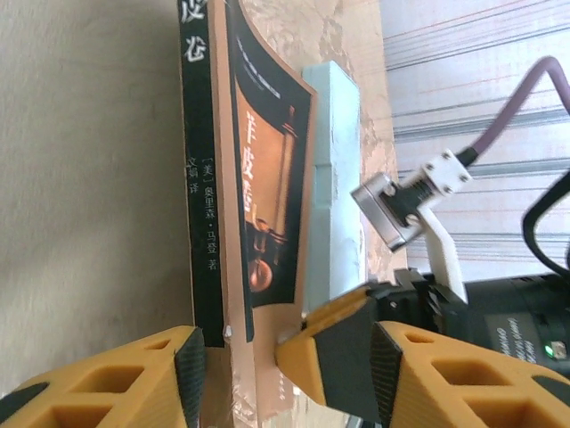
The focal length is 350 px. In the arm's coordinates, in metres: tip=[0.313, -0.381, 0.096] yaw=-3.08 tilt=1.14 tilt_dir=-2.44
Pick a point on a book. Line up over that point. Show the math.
Book: at (267, 178)
Spot straight below the gripper: (105, 316)
Offset right in the picture ~ 0.065 m
Offset up in the picture ~ 0.063 m
Picture right, in the arm's axes = (cos(yaw), sin(yaw)) = (cos(-3.08), sin(-3.08)) = (-0.998, -0.062)
Picture up, in the arm's axes = (-sin(yaw), cos(yaw)) = (0.062, -0.998)
Move = offset right * picture right + offset up * picture up = 0.065 * (-0.998, -0.062) + 0.063 * (0.062, -0.998) = (-0.061, -0.067) m
Goal = tip + move = (0.313, -0.381) + (-0.061, -0.067) = (0.252, -0.448) m
Distance to move = sqrt((-0.061)**2 + (-0.067)**2) = 0.091 m
Lined up before the move (within 0.02 m)? 0.091 >= 0.02, so no
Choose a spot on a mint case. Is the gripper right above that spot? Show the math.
Mint case: at (337, 178)
Spot straight below the gripper: (105, 316)
Offset right in the picture ~ 0.165 m
Offset up in the picture ~ 0.082 m
Picture right, in the arm's axes = (cos(yaw), sin(yaw)) = (cos(-3.08), sin(-3.08)) = (-0.998, -0.062)
Picture up, in the arm's axes = (-sin(yaw), cos(yaw)) = (0.062, -0.998)
Move = offset right * picture right + offset up * picture up = 0.165 * (-0.998, -0.062) + 0.082 * (0.062, -0.998) = (-0.160, -0.092) m
Goal = tip + move = (0.313, -0.381) + (-0.160, -0.092) = (0.153, -0.473) m
Distance to move = sqrt((-0.160)**2 + (-0.092)**2) = 0.185 m
Lined up (within 0.02 m)? 0.185 >= 0.02, so no
